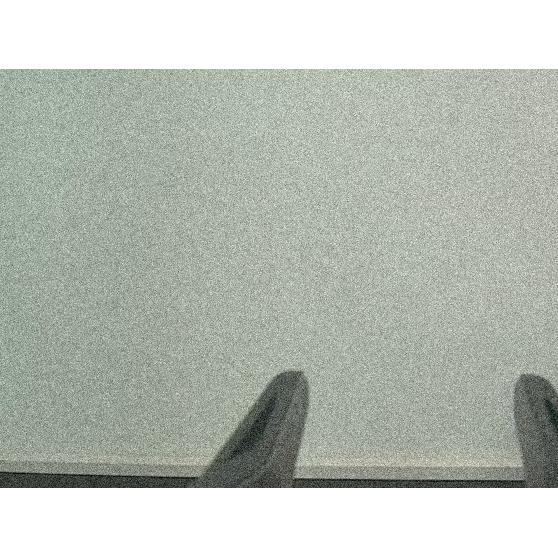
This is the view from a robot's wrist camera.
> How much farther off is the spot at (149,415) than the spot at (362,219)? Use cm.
18.2
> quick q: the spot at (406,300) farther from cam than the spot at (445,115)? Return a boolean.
true
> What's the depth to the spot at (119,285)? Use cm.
66.0
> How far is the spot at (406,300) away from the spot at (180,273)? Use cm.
25.0
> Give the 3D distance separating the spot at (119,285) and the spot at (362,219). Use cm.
29.2
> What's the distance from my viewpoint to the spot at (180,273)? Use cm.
63.1
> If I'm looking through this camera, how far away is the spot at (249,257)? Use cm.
59.7
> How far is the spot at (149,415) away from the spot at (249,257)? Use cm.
27.4
